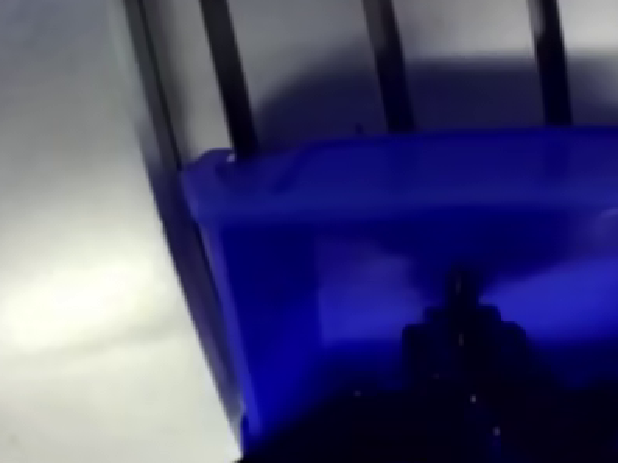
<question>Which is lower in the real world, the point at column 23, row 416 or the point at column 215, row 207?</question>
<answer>point at column 23, row 416</answer>
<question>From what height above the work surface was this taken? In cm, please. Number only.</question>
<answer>17.7</answer>
